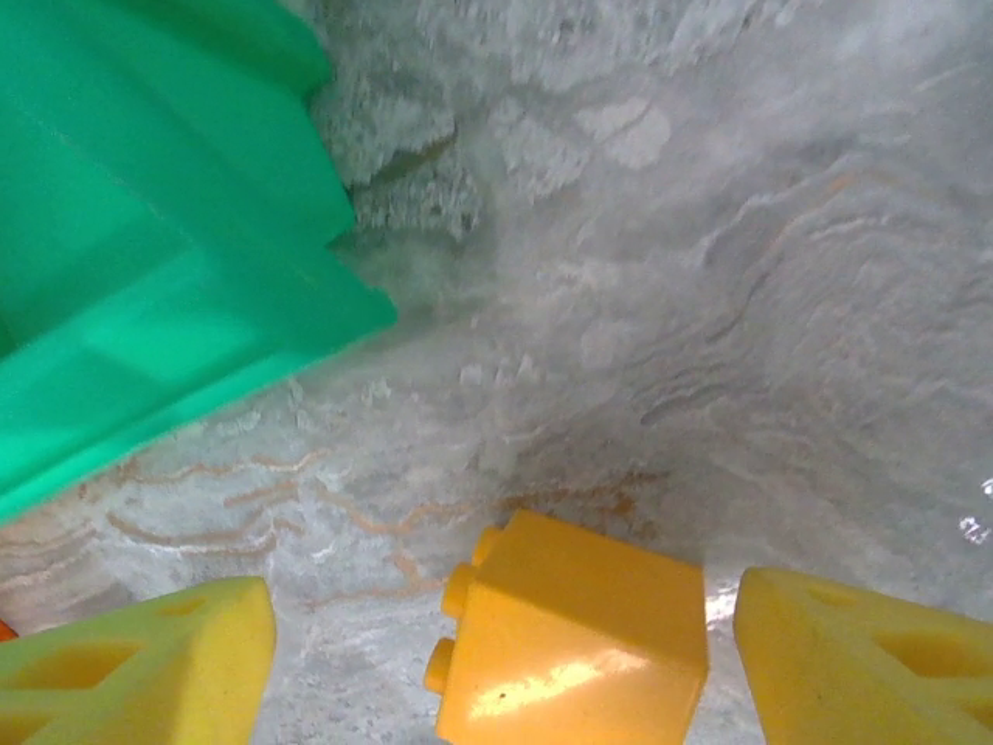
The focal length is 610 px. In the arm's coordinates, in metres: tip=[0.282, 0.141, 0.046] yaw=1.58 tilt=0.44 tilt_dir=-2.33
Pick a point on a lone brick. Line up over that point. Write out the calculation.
Lone brick: pixel (567, 638)
Spot straight below the gripper: (515, 587)
Offset right in the image ≈ 0.009 m
Offset up in the image ≈ -0.007 m
Image right, in the arm's axes = (cos(yaw), sin(yaw)) = (cos(1.58), sin(1.58)) = (-0.009, 1.000)
Image up, in the arm's axes = (-sin(yaw), cos(yaw)) = (-1.000, -0.009)
Move = offset right * image right + offset up * image up = 0.009 * (-0.009, 1.000) + (-0.007) * (-1.000, -0.009) = (0.007, 0.009) m
Goal = tip + move = (0.282, 0.141) + (0.007, 0.009) = (0.289, 0.150) m
Length of the move = sqrt(0.007^2 + 0.009^2) = 0.011 m
Already lined up (within 0.02 m)? 0.011 < 0.02, so yes
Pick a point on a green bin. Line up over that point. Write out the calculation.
Green bin: pixel (138, 233)
Spot straight below the gripper: (515, 587)
Offset right in the image ≈ -0.095 m
Offset up in the image ≈ 0.062 m
Image right, in the arm's axes = (cos(yaw), sin(yaw)) = (cos(1.58), sin(1.58)) = (-0.009, 1.000)
Image up, in the arm's axes = (-sin(yaw), cos(yaw)) = (-1.000, -0.009)
Move = offset right * image right + offset up * image up = -0.095 * (-0.009, 1.000) + 0.062 * (-1.000, -0.009) = (-0.061, -0.096) m
Goal = tip + move = (0.282, 0.141) + (-0.061, -0.096) = (0.221, 0.045) m
Length of the move = sqrt((-0.061)^2 + (-0.096)^2) = 0.114 m
Already lined up (within 0.02 m)? 0.114 >= 0.02, so no
